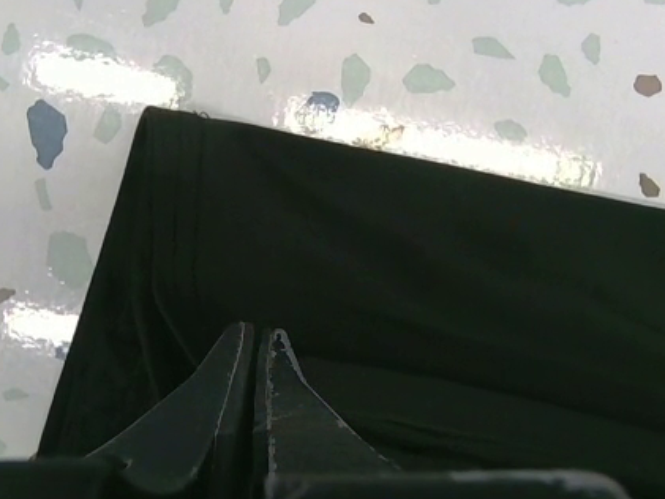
1. Say the depth of the spot at pixel column 357, row 70.
[A] 0.092 m [B] 0.205 m [C] 0.138 m
B
2. Is the spot at pixel column 501, row 40 less than 0.3 m from the camera?
[A] No [B] Yes
B
3. I need the actual distance from the spot at pixel column 11, row 101 to the spot at pixel column 357, row 70, not the on-screen one.
[A] 0.113 m [B] 0.065 m [C] 0.037 m
A
4. how far is the spot at pixel column 503, row 427 from the spot at pixel column 405, row 313 in real life
[A] 0.086 m [B] 0.035 m [C] 0.055 m [D] 0.134 m
C
5. How far into the scene is the spot at pixel column 11, row 101, counting from the camera?
[A] 0.046 m [B] 0.094 m [C] 0.190 m [D] 0.384 m
C
6. 0.46 m: is the spot at pixel column 405, row 313 farther than that from the camera?
[A] No [B] Yes
A
